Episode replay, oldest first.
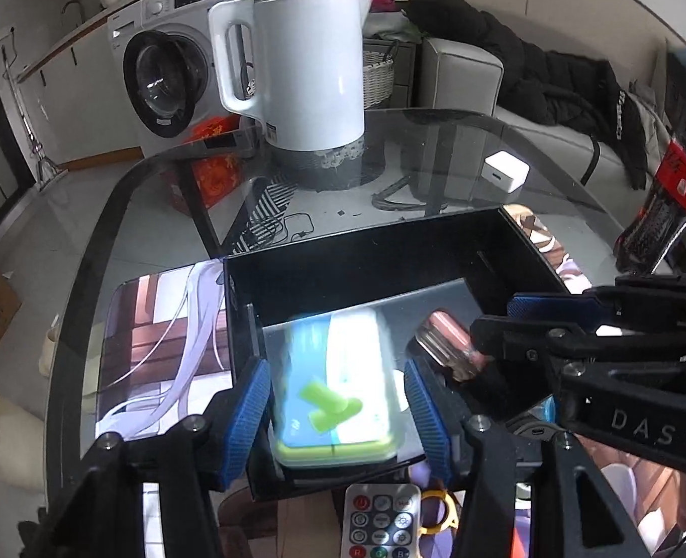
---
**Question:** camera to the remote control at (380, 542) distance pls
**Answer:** 11.3 centimetres

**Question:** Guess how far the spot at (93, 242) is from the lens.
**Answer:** 28.6 centimetres

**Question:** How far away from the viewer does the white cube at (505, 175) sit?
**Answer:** 31.4 centimetres

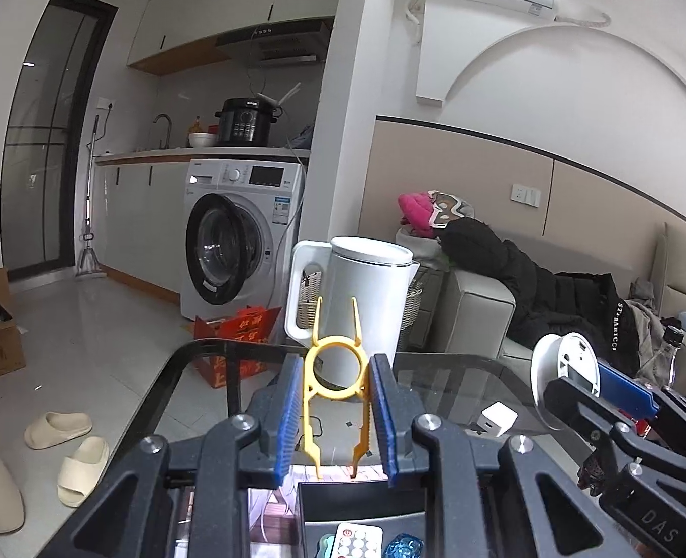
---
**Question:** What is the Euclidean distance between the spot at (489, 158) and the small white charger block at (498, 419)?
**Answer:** 147.0 centimetres

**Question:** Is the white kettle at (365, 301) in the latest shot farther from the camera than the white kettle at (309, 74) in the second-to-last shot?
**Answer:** Yep

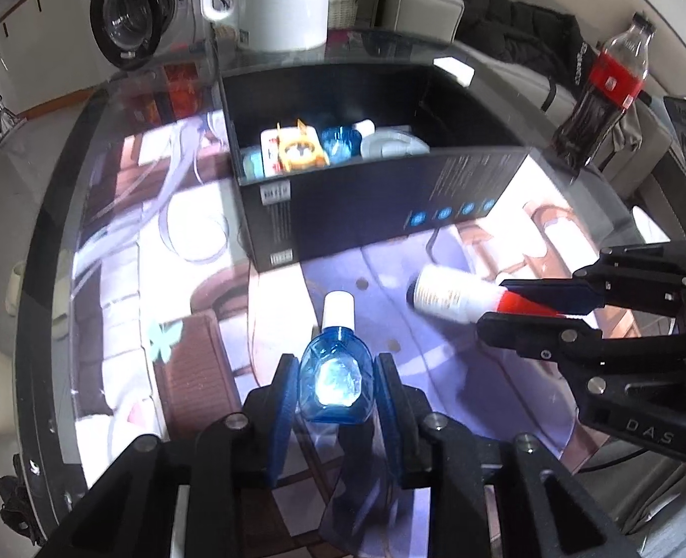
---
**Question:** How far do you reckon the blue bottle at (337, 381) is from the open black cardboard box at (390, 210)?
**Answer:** 9.9 centimetres

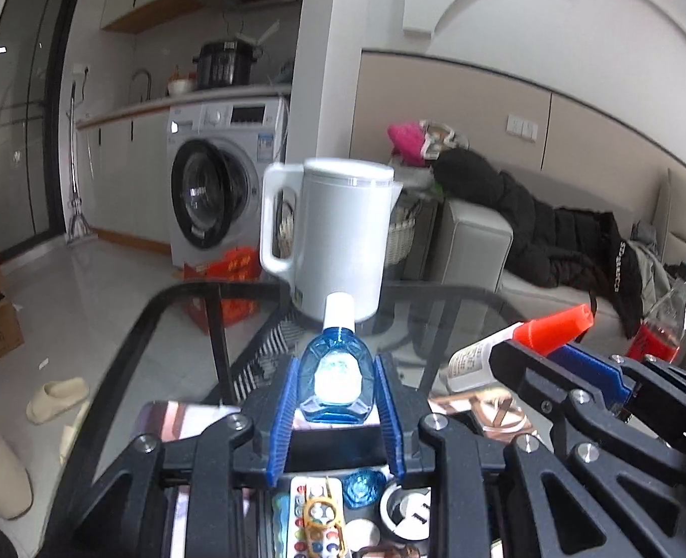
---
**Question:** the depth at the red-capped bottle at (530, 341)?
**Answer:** 11.0 centimetres

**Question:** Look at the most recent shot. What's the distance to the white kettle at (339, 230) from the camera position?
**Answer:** 41.0 centimetres

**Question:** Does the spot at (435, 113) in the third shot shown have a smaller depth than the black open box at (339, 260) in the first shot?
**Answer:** Nope

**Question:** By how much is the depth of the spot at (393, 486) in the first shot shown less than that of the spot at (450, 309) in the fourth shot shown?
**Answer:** 39.9 centimetres

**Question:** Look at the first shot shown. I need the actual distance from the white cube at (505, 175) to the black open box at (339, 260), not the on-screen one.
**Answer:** 26.2 centimetres

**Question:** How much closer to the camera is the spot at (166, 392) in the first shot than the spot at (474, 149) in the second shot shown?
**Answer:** 128.5 centimetres

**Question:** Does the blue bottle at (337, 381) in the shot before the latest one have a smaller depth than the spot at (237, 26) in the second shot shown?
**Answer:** Yep

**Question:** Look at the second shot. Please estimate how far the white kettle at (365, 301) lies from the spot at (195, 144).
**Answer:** 140.9 centimetres

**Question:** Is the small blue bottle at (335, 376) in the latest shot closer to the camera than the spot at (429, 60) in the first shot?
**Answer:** Yep

